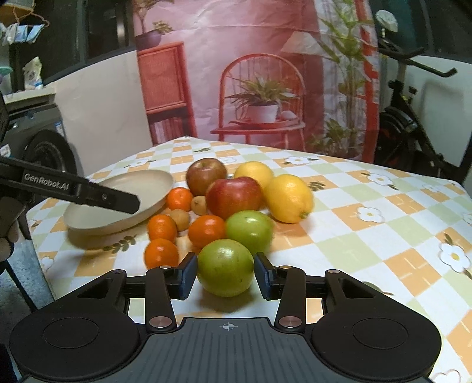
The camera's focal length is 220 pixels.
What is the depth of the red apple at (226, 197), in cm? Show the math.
True size ≈ 6.1 cm
Edges: (206, 204), (260, 188)
Size in the image = √((260 − 206)² + (204 − 188)²) = 56 px
Distance = focal length × true size / size in the image = 220 × 6.1 / 56 = 24.0 cm
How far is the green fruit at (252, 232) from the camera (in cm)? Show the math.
True size ≈ 4.3 cm
Edges: (226, 231), (272, 233)
Size in the image = √((272 − 226)² + (233 − 231)²) = 46 px
Distance = focal length × true size / size in the image = 220 × 4.3 / 46 = 20.6 cm
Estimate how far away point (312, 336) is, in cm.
4.8
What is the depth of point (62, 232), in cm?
28.9
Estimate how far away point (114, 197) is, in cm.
17.3
